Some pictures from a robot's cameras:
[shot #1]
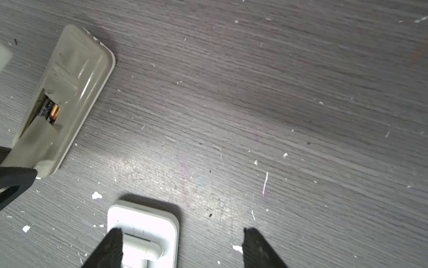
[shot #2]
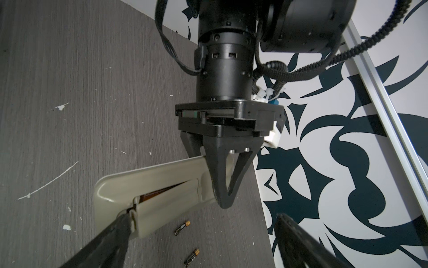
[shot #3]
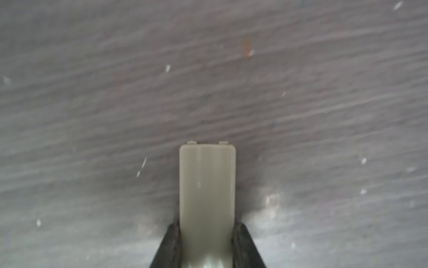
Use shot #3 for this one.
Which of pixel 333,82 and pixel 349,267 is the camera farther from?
pixel 349,267
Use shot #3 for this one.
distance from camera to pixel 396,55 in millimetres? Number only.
81
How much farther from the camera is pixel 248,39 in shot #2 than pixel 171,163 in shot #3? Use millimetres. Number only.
41
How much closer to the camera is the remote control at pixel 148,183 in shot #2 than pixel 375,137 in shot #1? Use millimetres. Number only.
48
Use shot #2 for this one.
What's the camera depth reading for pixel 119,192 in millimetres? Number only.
102
